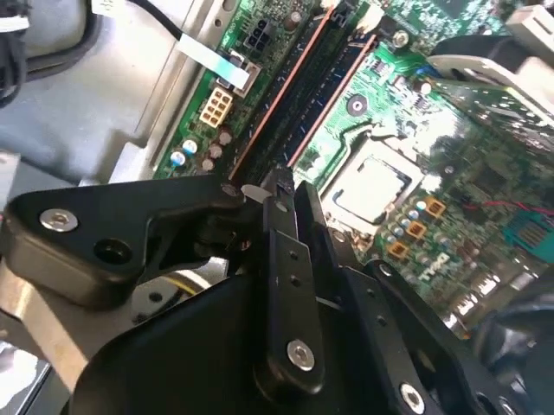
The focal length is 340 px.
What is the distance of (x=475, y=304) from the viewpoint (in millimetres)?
259

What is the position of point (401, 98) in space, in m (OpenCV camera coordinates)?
(0.071, -0.062, 0.193)

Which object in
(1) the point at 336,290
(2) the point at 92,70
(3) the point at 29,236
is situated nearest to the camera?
(3) the point at 29,236

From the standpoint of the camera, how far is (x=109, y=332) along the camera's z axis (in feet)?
0.208

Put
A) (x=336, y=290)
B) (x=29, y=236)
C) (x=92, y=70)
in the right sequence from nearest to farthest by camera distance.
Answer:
(x=29, y=236), (x=336, y=290), (x=92, y=70)

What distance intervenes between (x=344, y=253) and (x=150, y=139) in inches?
5.58

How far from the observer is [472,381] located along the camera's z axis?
7.8 cm

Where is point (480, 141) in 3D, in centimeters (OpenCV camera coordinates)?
(12.6, -4.0, 20.9)

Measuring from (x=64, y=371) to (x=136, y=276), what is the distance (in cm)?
2.0

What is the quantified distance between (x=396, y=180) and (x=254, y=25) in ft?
0.392

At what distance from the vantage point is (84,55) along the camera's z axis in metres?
0.184

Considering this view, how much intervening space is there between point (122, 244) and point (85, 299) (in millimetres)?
13

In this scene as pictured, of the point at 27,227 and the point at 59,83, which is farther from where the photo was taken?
the point at 59,83

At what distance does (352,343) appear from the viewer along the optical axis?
0.077 m

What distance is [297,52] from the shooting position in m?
0.161

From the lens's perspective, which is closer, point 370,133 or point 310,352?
point 310,352

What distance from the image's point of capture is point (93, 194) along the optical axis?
79 millimetres

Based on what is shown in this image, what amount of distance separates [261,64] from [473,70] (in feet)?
0.320

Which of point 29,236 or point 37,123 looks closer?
point 29,236

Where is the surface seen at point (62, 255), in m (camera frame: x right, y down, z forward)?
(-0.039, 0.009, 0.062)

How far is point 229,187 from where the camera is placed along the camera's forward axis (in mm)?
115

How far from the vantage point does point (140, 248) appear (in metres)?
0.072

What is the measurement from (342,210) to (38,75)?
187 mm
